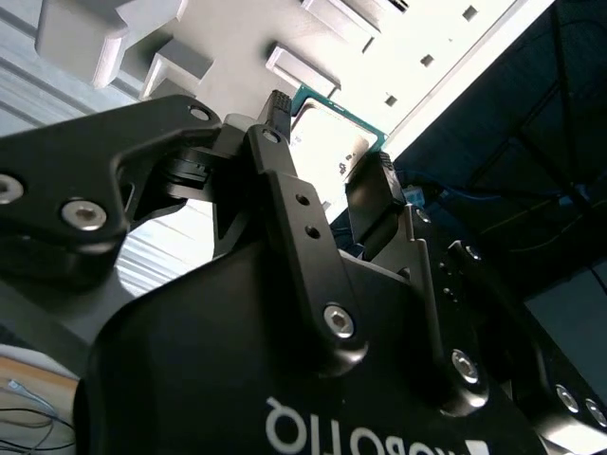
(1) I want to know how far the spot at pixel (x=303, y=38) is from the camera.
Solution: It's roughly 271 millimeters from the lens.
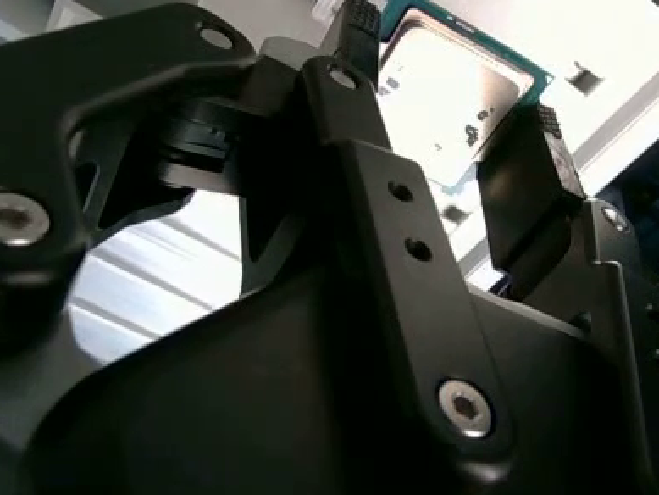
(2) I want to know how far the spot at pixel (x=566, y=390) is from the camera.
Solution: It's roughly 88 millimeters from the lens.
